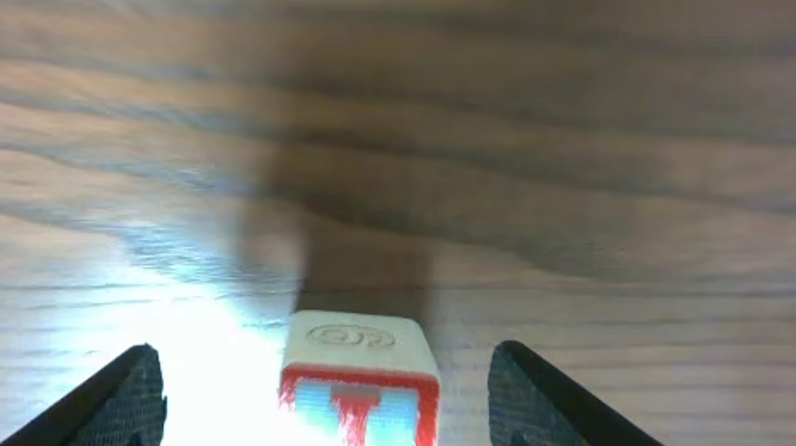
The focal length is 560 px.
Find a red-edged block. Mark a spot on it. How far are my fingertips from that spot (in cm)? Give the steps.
Where the fingertips would meet: pixel (317, 387), depth ≈ 9.5 cm
Red-edged block: pixel (360, 397), depth ≈ 10.0 cm
Forward = object depth − fingertip depth = 10.0 − 9.5 = 0.5 cm
Right of the fingertips ≈ 0.8 cm
Down from the fingertips ≈ 0.4 cm
Straight-line distance = √(forward² + right² + down²) = √(0.5² + 0.8² + 0.4²) = 1.0 cm
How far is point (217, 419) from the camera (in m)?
0.13
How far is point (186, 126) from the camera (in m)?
0.13
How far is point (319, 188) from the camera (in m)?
0.13
